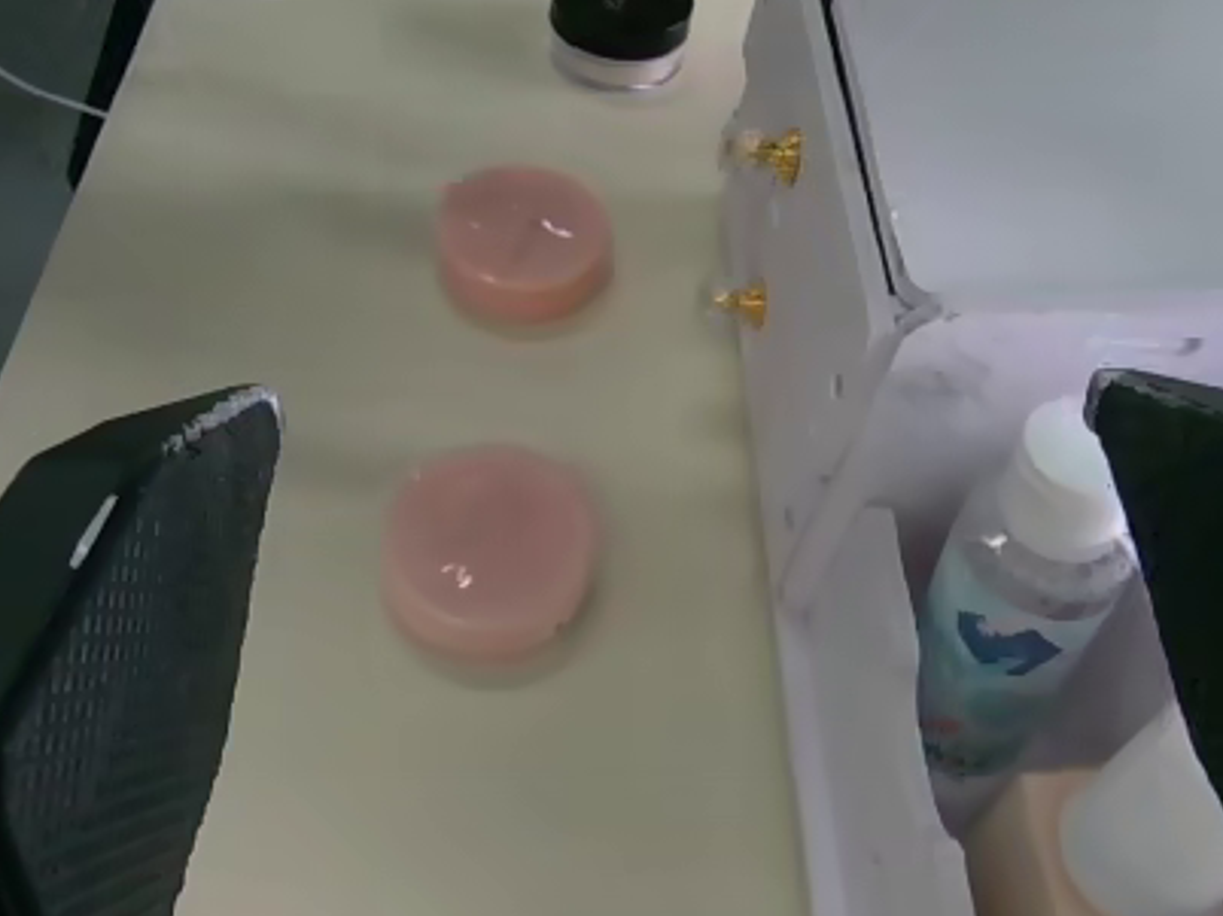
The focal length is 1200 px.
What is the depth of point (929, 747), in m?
0.244
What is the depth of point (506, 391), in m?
0.338
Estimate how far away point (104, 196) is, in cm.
36.7
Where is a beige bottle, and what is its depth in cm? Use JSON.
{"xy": [1105, 871], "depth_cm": 18.9}
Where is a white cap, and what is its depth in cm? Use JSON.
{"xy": [1057, 488], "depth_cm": 20.4}
